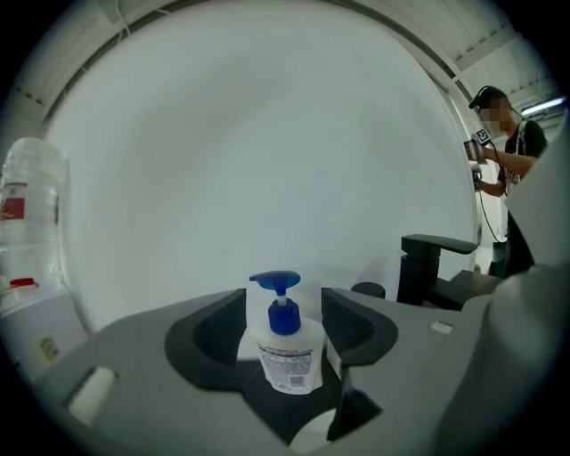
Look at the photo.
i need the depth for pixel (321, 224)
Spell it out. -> seven inches
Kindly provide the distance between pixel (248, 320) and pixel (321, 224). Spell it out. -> six inches
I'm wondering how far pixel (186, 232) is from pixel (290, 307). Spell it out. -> six inches
